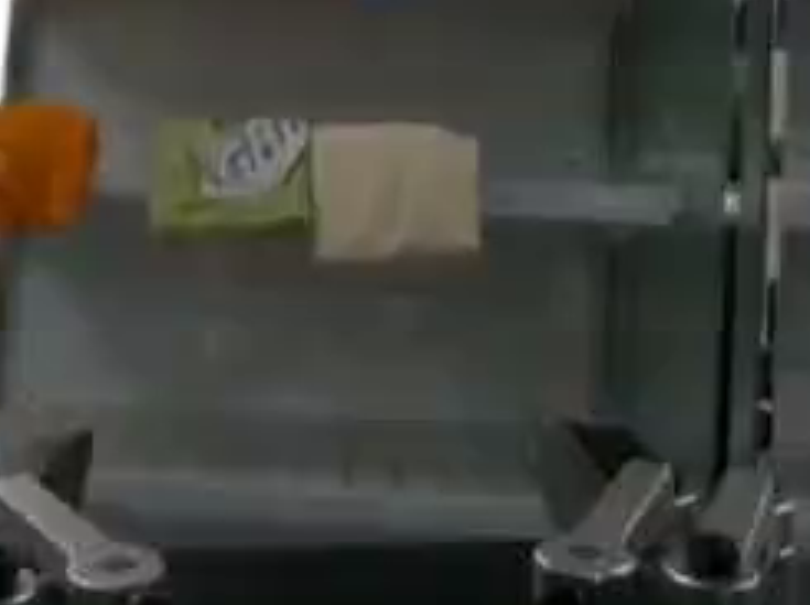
Query: Confirm or deny: the cloth at column 398, row 173 is wider than 0.11 m.
Result: yes
Query: What's the fabric at column 229, row 166's width in metres?
Result: 0.18 m
